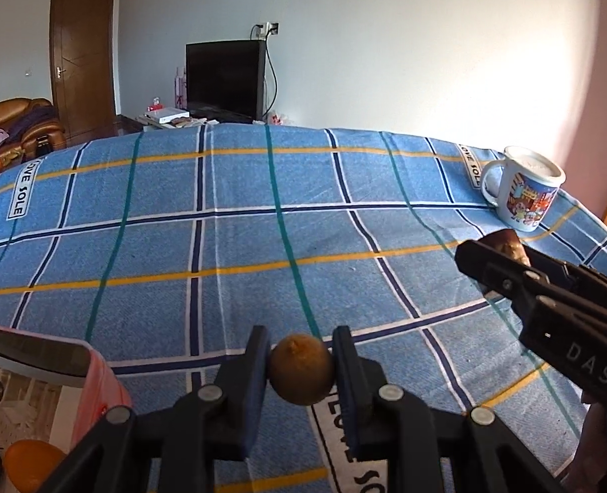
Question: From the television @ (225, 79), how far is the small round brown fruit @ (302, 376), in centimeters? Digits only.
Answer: 175.7

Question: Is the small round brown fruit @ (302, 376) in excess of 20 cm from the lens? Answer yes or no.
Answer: No

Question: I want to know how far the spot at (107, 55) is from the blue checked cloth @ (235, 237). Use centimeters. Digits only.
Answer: 435.5

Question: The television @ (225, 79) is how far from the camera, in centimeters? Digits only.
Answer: 148.9

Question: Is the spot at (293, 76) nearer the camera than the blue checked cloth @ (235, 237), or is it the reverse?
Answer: blue checked cloth @ (235, 237)

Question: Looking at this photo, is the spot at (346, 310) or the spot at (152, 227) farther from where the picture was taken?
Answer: spot at (152, 227)

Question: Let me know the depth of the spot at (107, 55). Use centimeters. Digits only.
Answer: 279.8

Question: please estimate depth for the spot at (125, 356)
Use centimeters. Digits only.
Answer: 15.6

